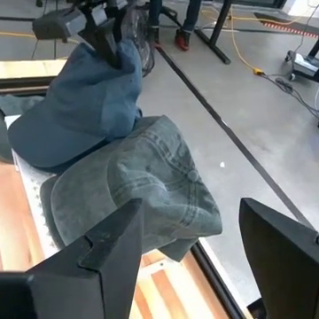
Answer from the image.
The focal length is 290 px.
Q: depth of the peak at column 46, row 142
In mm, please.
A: approximately 436 mm
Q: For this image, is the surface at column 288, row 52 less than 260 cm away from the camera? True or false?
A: false
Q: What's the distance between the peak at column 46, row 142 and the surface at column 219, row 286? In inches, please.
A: approximately 15.7 in
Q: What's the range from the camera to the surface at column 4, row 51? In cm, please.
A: approximately 237.6 cm
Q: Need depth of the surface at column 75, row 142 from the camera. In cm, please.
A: approximately 42.9 cm
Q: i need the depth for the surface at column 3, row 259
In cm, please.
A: approximately 48.5 cm
